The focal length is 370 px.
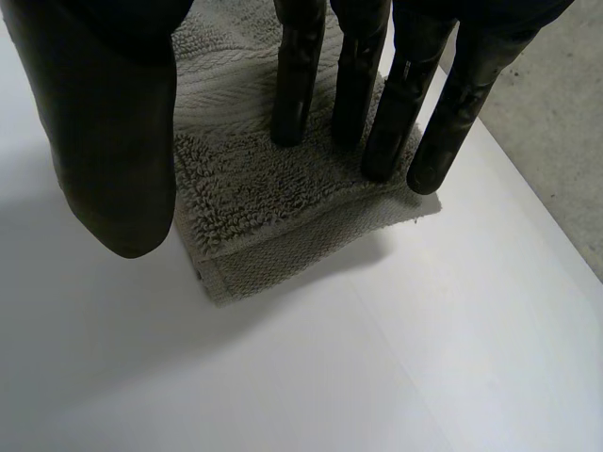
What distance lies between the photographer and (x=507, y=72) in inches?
22.62

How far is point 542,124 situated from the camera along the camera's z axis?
56.3 cm

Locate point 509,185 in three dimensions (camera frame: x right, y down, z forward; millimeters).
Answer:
(293, -53, 511)

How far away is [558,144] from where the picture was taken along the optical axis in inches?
21.90

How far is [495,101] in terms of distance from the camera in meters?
0.594

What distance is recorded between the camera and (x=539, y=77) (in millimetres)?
553

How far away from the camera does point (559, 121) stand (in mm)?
549

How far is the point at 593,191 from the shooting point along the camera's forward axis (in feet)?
1.784

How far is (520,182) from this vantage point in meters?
0.567

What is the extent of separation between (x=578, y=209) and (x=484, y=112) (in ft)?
0.675

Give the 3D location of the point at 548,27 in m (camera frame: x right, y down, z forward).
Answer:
(0.363, -0.283, 0.533)

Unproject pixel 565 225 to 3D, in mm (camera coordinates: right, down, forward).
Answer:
(418, 4, 574)

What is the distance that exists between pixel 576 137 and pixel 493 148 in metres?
0.114

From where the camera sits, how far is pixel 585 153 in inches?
21.21
